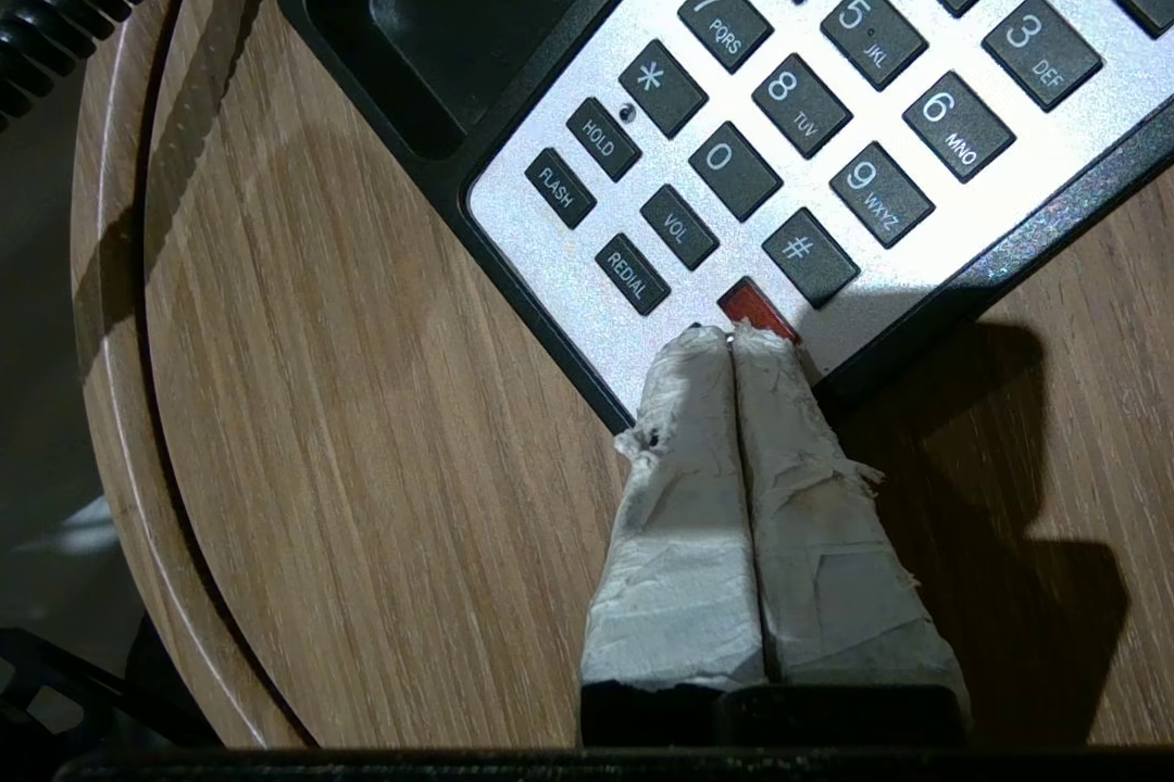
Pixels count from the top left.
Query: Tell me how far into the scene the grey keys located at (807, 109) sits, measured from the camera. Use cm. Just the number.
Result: 11.8
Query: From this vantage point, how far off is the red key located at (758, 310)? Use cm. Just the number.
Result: 12.6
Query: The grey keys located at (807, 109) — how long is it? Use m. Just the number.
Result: 0.015
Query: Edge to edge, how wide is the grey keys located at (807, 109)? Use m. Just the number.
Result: 0.010
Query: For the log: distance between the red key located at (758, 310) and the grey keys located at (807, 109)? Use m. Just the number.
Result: 0.035
